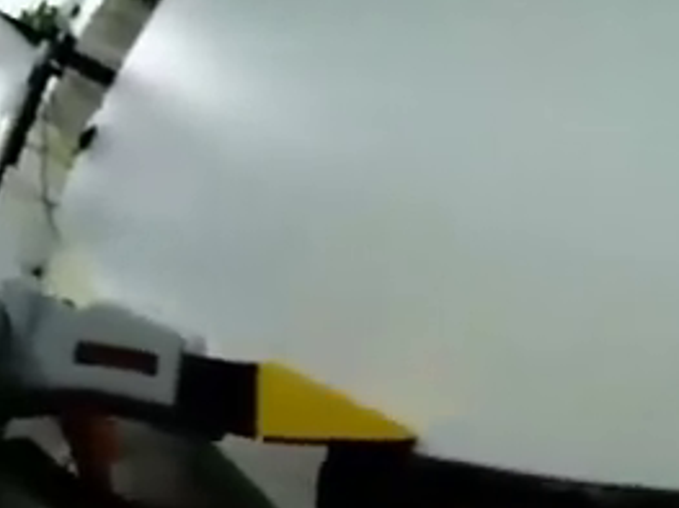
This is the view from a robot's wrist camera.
Prompt: How far off is point column 564, row 73 from whoever took this picture?
(A) 171 millimetres
(B) 87 millimetres
Response: (A) 171 millimetres

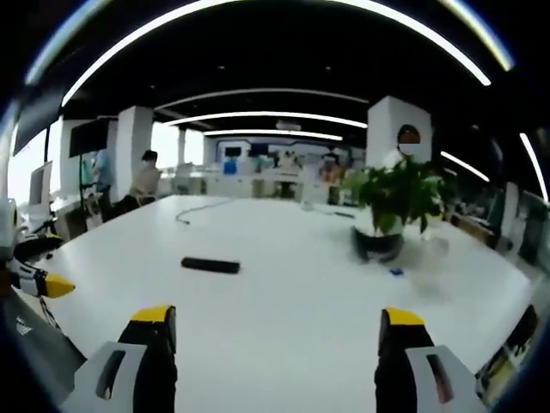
Prompt: How far off is point column 166, row 289 from whoever took this picture?
(A) 312 millimetres
(B) 127 millimetres
(C) 199 millimetres
(D) 81 millimetres
Response: (A) 312 millimetres

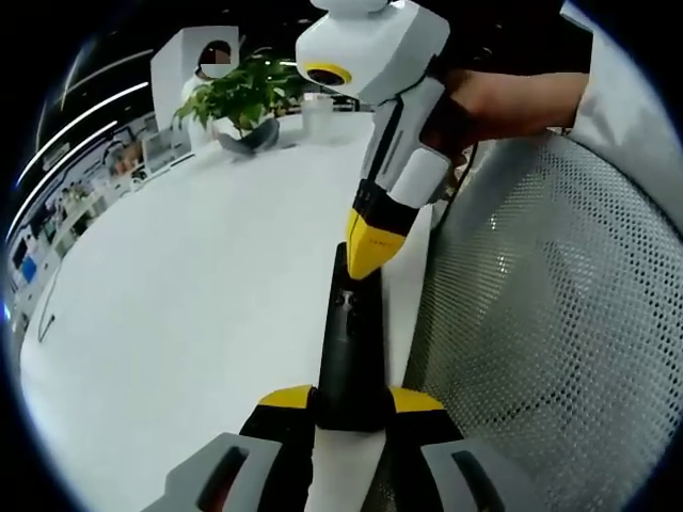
Prompt: How far off is the potted plant near column 243, row 101 from whoever took this picture?
(A) 281 millimetres
(B) 424 millimetres
(C) 186 millimetres
Response: (B) 424 millimetres

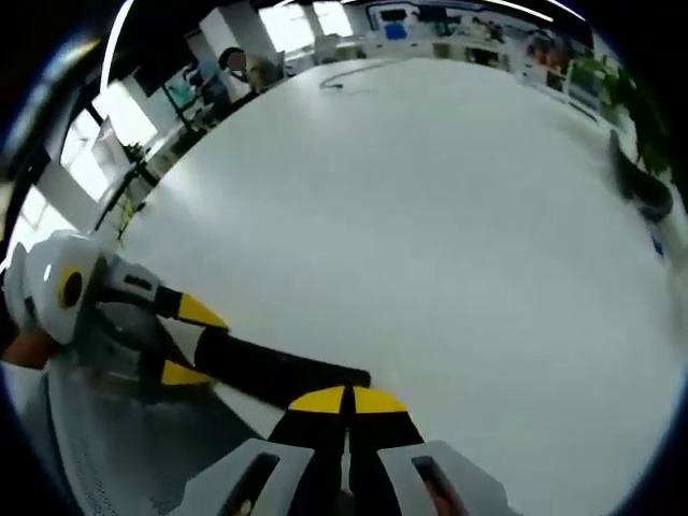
Prompt: How far off is point column 498, row 220 from whoever took this picture?
(A) 165 millimetres
(B) 84 millimetres
Response: (A) 165 millimetres

